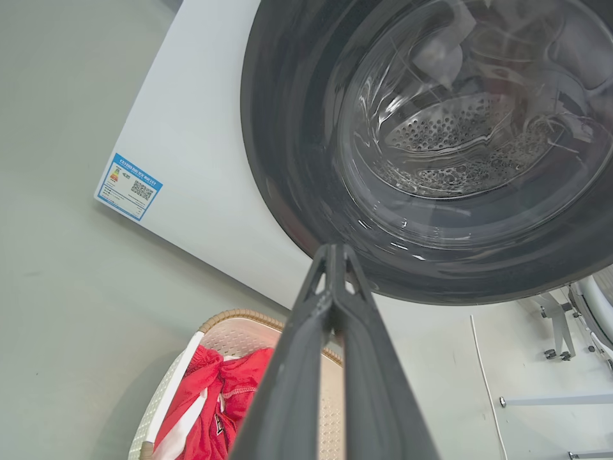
The depth of the point at x=260, y=348 is 47.8 centimeters.
From the point at x=439, y=53 to the point at x=439, y=219 it is 21.8 centimeters.
Seen from the camera, the point at x=265, y=342 lies at a depth of 47.3 centimeters.
The camera depth at the point at x=439, y=53 is 31.1 centimeters.
The vector from the point at x=260, y=348 to the point at x=265, y=342 has a length of 1.5 centimeters.
The point at x=439, y=219 has a depth from the camera of 44.3 centimeters.
